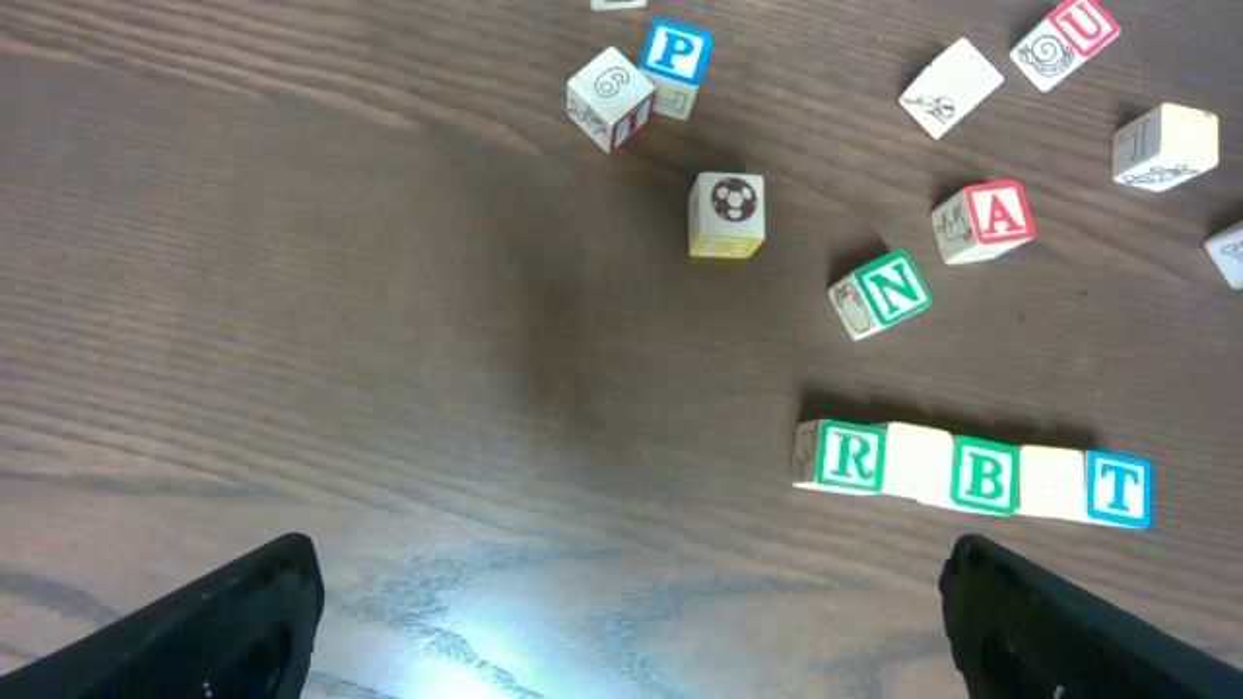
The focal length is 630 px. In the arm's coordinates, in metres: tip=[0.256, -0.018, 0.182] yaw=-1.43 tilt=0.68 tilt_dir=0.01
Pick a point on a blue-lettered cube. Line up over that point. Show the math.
Blue-lettered cube: at (680, 45)
Spot straight below the gripper: (577, 516)
Error right in the image ≈ 0.042 m
Error up in the image ≈ 0.215 m
Image right, in the arm's axes = (cos(yaw), sin(yaw)) = (cos(-1.43), sin(-1.43)) = (0.140, -0.990)
Image up, in the arm's axes = (-sin(yaw), cos(yaw)) = (0.990, 0.140)
Move = error right * image right + error up * image up = 0.042 * (0.140, -0.990) + 0.215 * (0.990, 0.140) = (0.219, -0.011) m
New position = tip + move = (0.256, -0.018) + (0.219, -0.011) = (0.475, -0.029) m
Length of the move = sqrt(0.219^2 + (-0.011)^2) = 0.219 m
Lined up before moving (within 0.02 m)? 0.219 >= 0.02, so no
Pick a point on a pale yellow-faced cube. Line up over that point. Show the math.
Pale yellow-faced cube: at (727, 195)
Spot straight below the gripper: (577, 516)
Error right in the image ≈ 0.062 m
Error up in the image ≈ 0.141 m
Image right, in the arm's axes = (cos(yaw), sin(yaw)) = (cos(-1.43), sin(-1.43)) = (0.140, -0.990)
Image up, in the arm's axes = (-sin(yaw), cos(yaw)) = (0.990, 0.140)
Move = error right * image right + error up * image up = 0.062 * (0.140, -0.990) + 0.141 * (0.990, 0.140) = (0.148, -0.042) m
New position = tip + move = (0.256, -0.018) + (0.148, -0.042) = (0.404, -0.060) m
Length of the move = sqrt(0.148^2 + (-0.042)^2) = 0.154 m
Lined up before moving (within 0.02 m)? 0.154 >= 0.02, so no
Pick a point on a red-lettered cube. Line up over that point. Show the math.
Red-lettered cube: at (981, 222)
Spot straight below the gripper: (577, 516)
Error right in the image ≈ 0.184 m
Error up in the image ≈ 0.134 m
Image right, in the arm's axes = (cos(yaw), sin(yaw)) = (cos(-1.43), sin(-1.43)) = (0.140, -0.990)
Image up, in the arm's axes = (-sin(yaw), cos(yaw)) = (0.990, 0.140)
Move = error right * image right + error up * image up = 0.184 * (0.140, -0.990) + 0.134 * (0.990, 0.140) = (0.158, -0.163) m
New position = tip + move = (0.256, -0.018) + (0.158, -0.163) = (0.414, -0.181) m
Length of the move = sqrt(0.158^2 + (-0.163)^2) = 0.227 m
Lined up before moving (within 0.02 m)? 0.227 >= 0.02, so no
